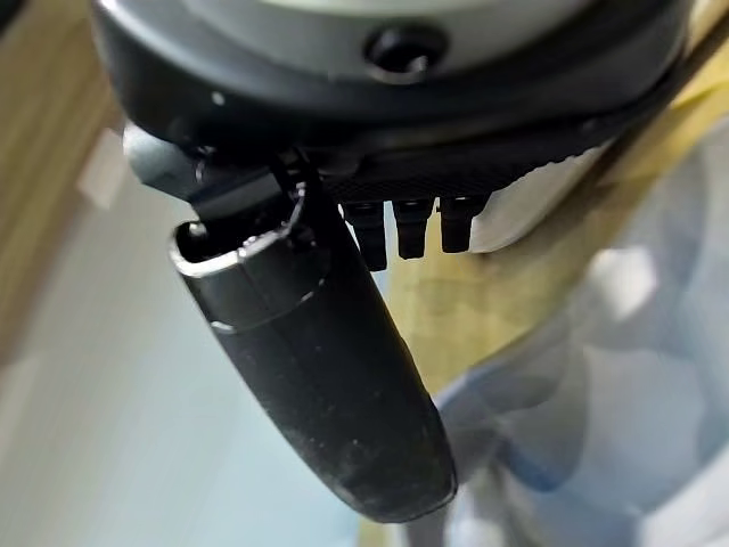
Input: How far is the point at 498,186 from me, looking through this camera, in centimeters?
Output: About 7.1 centimeters from the camera.
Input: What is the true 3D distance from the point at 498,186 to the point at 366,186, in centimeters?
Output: That's roughly 2.8 centimeters.
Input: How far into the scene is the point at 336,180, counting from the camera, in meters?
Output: About 0.061 meters from the camera.
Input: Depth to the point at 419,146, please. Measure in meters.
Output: Roughly 0.051 meters from the viewpoint.
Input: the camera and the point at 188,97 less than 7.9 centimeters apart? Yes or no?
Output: Yes.
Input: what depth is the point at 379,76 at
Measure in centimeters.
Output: Somewhere near 4.4 centimeters.
